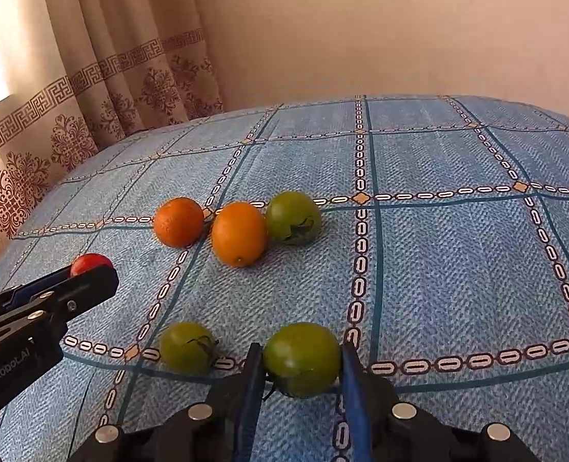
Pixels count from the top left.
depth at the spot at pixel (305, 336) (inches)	4.2
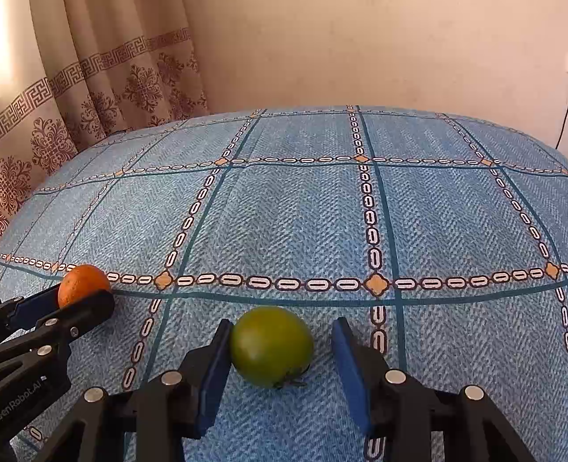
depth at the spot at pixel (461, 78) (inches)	28.3
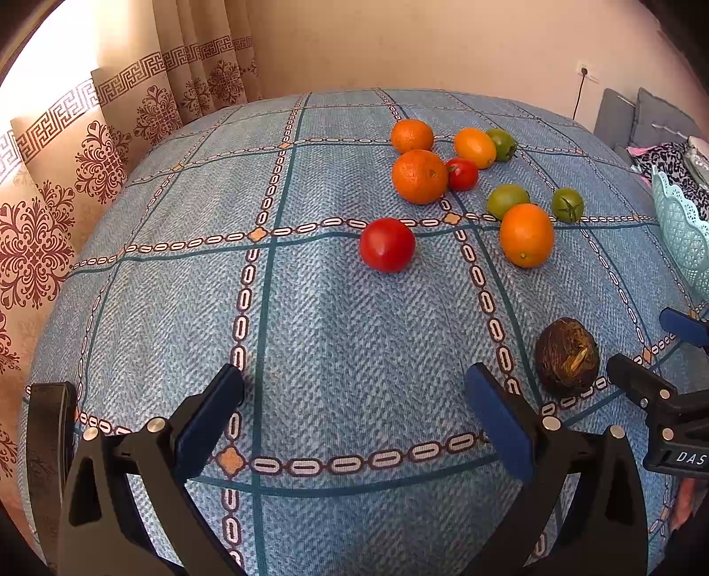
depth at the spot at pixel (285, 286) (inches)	5.4
